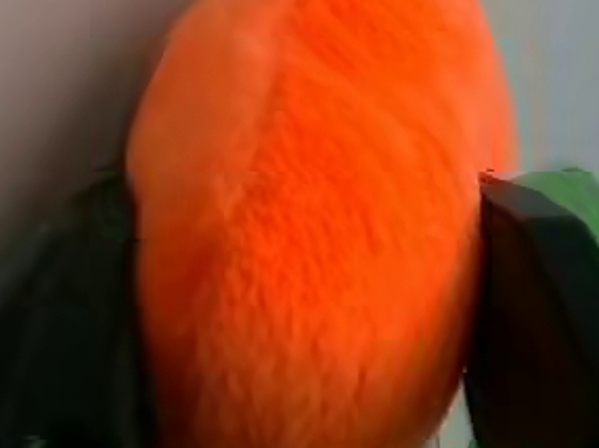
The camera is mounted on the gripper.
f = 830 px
Camera-to-toy at <308, 225> range? Use a full sentence. -> The distance between the lens and the toy at <308, 225> is 2.9 inches.
Given 1 inch, is the spot at pixel <331, 9> nearer the camera than that? True or false? -> False.
In this image, is the spot at pixel <585, 333> over 4 inches away from the camera? True or false? -> False.
What's the camera's distance to the spot at pixel <287, 82>? Use a full sentence. -> Along the camera's viewing axis, the spot at pixel <287, 82> is 3.1 inches out.
Guess how far the spot at pixel <149, 315> is from the lens. Use a full sentence. -> The distance from the camera to the spot at pixel <149, 315> is 2.9 inches.
what is distance between the spot at pixel <430, 245> and the toy at <308, 225>
Use a full sentence. -> Measured point to point, the spot at pixel <430, 245> and the toy at <308, 225> are 0.5 inches apart.
does the camera sit more than 1 inch from the spot at pixel <430, 245>
True or false? -> True.
Quick one: depth of the spot at pixel <36, 124>? Use a full sentence. -> The distance between the camera and the spot at pixel <36, 124> comes out to 3.5 inches.
